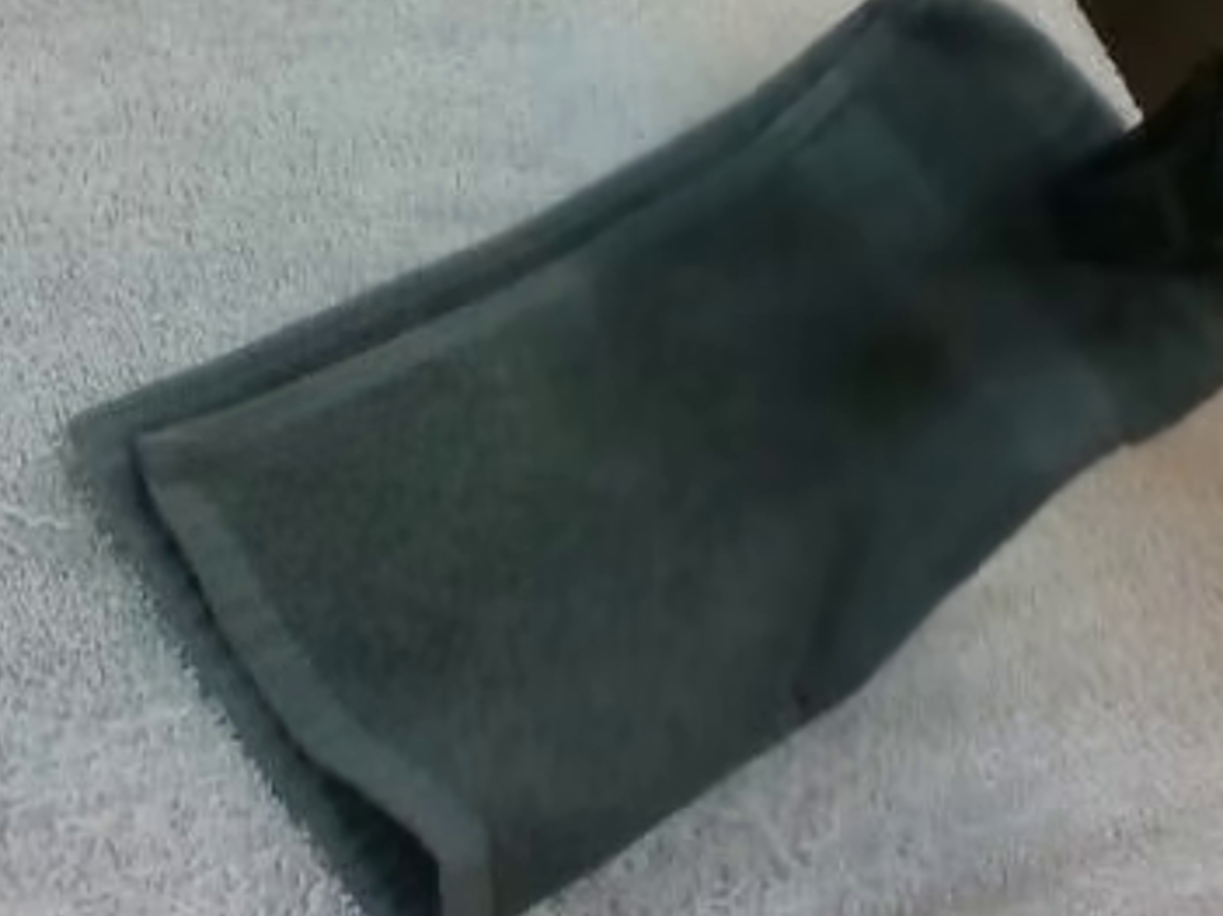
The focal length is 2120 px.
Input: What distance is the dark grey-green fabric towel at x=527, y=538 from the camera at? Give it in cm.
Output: Its depth is about 43.2 cm.
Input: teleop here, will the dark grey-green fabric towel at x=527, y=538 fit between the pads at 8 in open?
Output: yes
